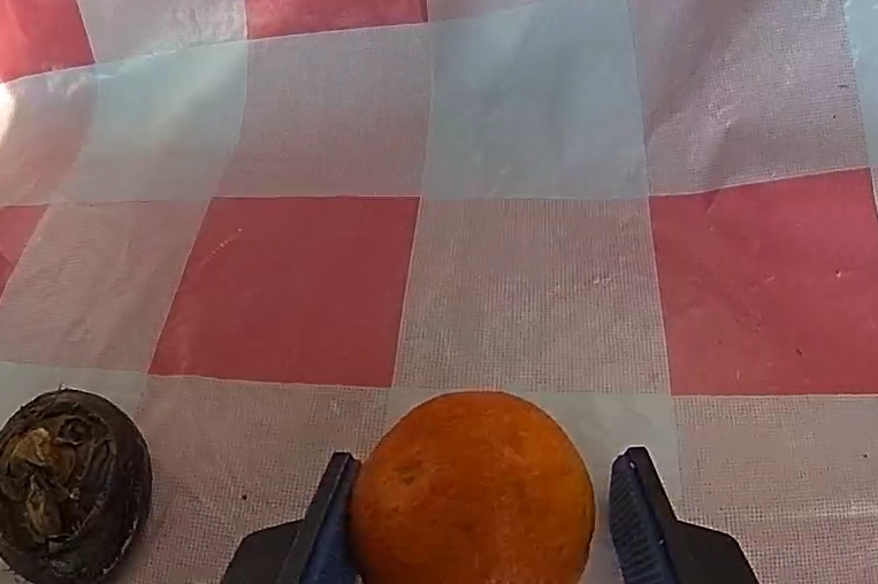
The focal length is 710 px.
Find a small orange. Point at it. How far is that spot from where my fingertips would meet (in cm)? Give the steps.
Where the fingertips would meet: at (493, 497), depth ≈ 12.9 cm
Small orange: at (473, 500), depth ≈ 9.6 cm
Forward = object depth - fingertip depth = 9.6 - 12.9 = -3.3 cm
Right of the fingertips ≈ -0.3 cm
Down from the fingertips ≈ -0.9 cm
Straight-line distance = sqrt(forward^2 + right^2 + down^2) = sqrt((-3.3)^2 + (-0.3)^2 + (-0.9)^2) = 3.4 cm
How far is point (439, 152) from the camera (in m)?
0.183
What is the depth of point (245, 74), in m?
0.195
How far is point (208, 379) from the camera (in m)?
0.144
